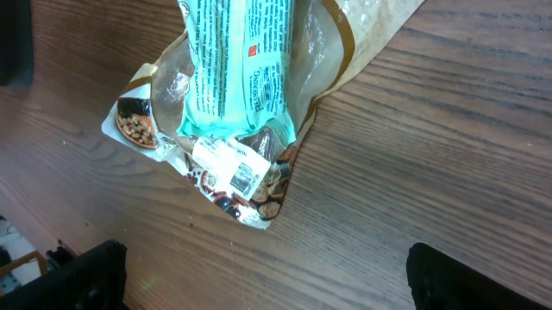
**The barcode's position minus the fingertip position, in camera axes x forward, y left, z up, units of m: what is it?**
(0.087, 0.020, 0.018)

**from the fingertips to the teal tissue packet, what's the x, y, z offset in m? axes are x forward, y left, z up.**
(0.041, 0.016, 0.095)

